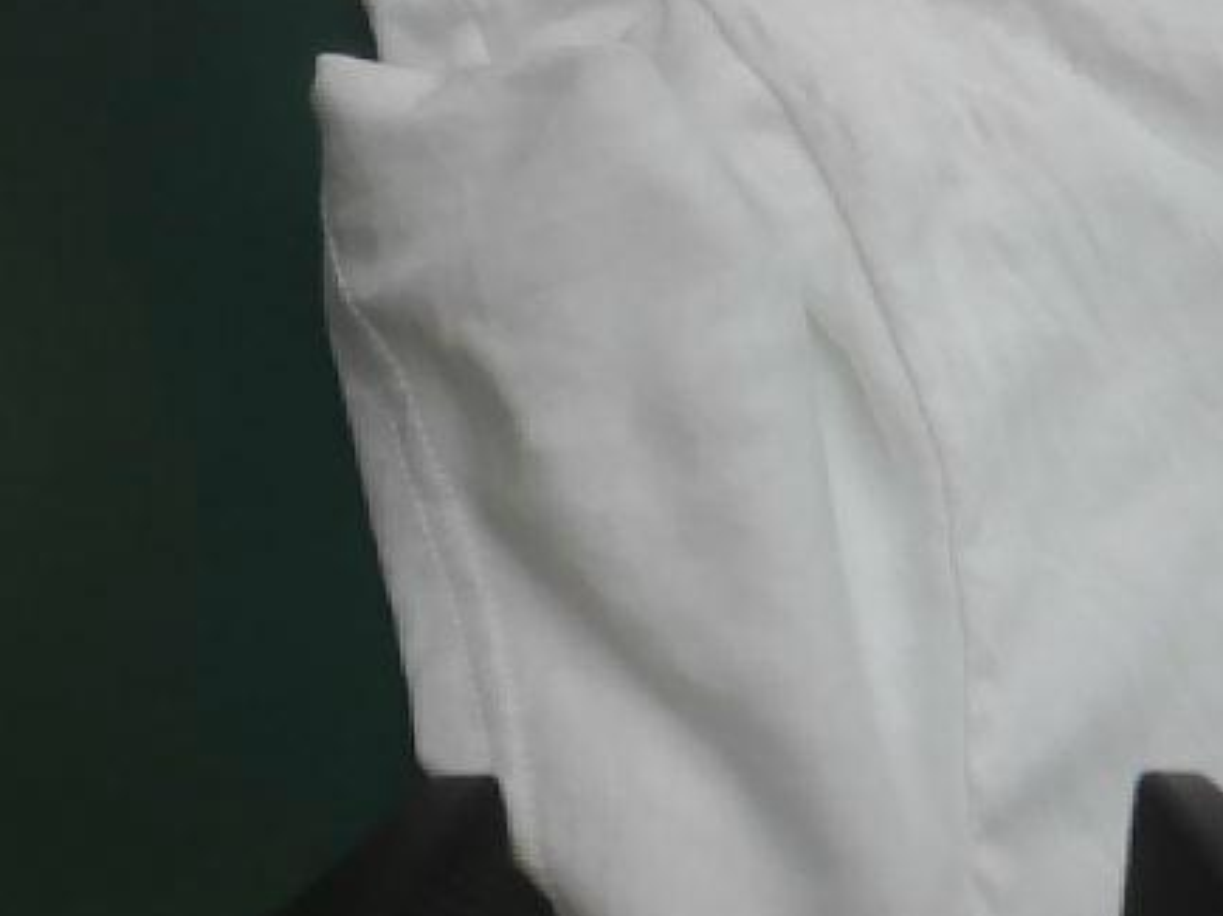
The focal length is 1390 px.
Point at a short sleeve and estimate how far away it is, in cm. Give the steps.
Location: (643, 435)
Endpoints: (404, 646), (947, 533)
Size in the image = sqrt((947 - 404)**2 + (646 - 533)**2) = 555 px
True size ~ 9.1 cm
Distance = focal length * true size / size in the image = 1390 * 9.1 / 555 = 22.8 cm
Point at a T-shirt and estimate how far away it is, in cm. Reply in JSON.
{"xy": [962, 364], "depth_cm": 23.8}
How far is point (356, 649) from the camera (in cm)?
23.4
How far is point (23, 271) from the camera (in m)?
0.249
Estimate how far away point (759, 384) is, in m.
0.213
